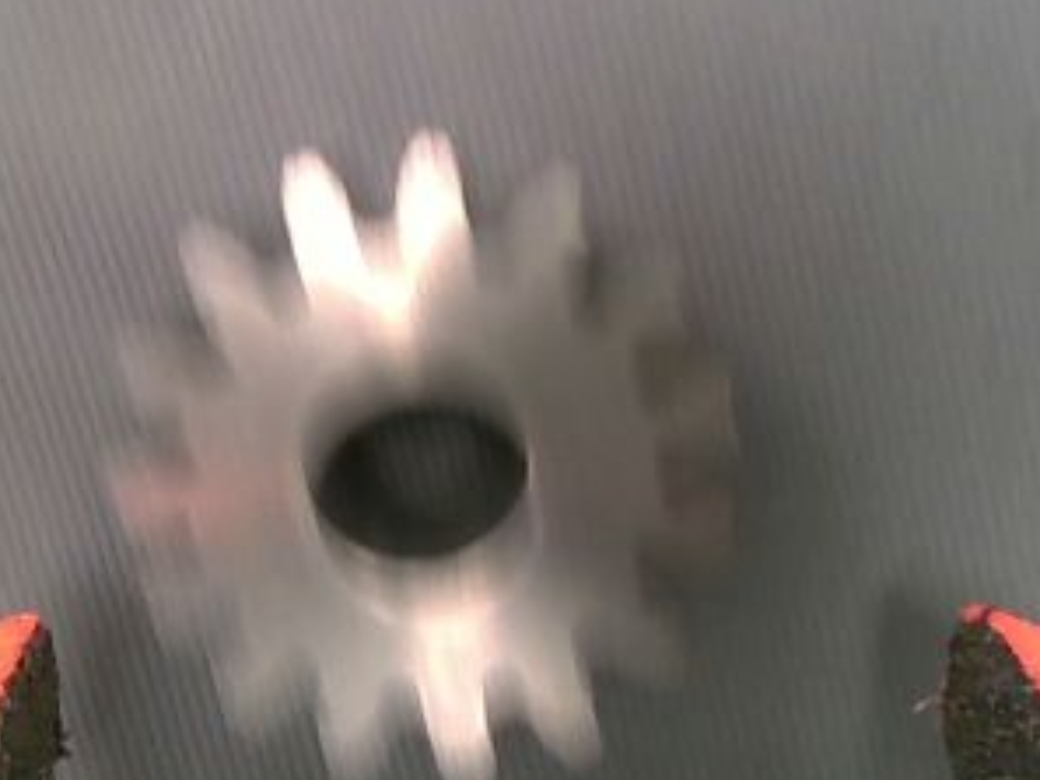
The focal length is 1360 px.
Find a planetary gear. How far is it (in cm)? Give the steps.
Location: (428, 480)
Opposite edges: (148, 439), (730, 489)
Size in the image = sqrt((730 - 148)**2 + (489 - 439)**2) = 584 px
Physical size ~ 4.7 cm
Distance from the camera = focal length * physical size / size in the image = 1360 * 4.7 / 584 = 10.9 cm
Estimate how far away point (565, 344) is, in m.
0.103
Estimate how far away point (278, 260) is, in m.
0.111
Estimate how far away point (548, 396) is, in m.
0.103
